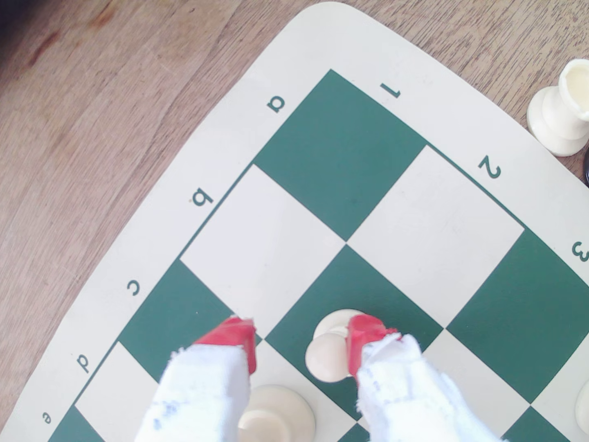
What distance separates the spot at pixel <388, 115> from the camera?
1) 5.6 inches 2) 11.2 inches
1) 5.6 inches
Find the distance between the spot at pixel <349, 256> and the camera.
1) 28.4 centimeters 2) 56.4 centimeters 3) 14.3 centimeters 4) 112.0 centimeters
3) 14.3 centimeters
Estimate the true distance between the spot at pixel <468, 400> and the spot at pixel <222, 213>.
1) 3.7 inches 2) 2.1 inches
1) 3.7 inches
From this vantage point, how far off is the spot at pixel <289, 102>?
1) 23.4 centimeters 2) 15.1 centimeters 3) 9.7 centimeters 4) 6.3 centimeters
2) 15.1 centimeters
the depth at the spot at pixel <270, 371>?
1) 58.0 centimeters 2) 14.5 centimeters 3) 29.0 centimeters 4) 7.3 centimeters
2) 14.5 centimeters
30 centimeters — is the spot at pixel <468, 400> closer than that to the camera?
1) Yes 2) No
1) Yes
